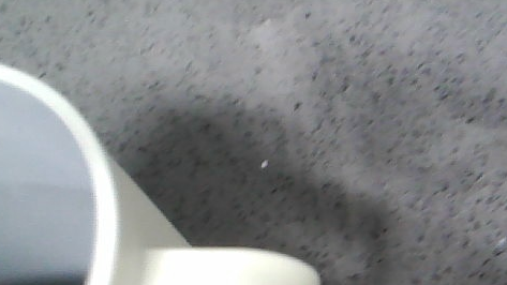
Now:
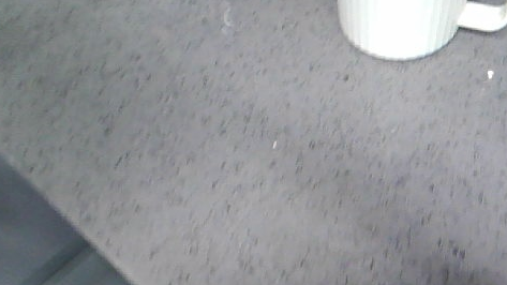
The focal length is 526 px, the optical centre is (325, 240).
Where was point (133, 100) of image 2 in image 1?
out of view
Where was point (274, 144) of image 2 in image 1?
out of view
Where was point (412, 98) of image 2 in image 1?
out of view
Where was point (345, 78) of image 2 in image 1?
out of view
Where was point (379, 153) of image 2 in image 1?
out of view
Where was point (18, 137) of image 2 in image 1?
out of view
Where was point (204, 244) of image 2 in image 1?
out of view
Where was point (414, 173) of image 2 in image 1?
out of view
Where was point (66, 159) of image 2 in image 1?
out of view
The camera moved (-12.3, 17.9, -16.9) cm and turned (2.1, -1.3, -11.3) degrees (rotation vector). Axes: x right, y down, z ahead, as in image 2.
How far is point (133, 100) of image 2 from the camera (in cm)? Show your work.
Match in image 1: out of view, so can't triangulate
Depth by eye ≈ 32.0 cm
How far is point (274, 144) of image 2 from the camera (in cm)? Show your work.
Match in image 1: out of view, so can't triangulate
Depth by eye ≈ 29.9 cm
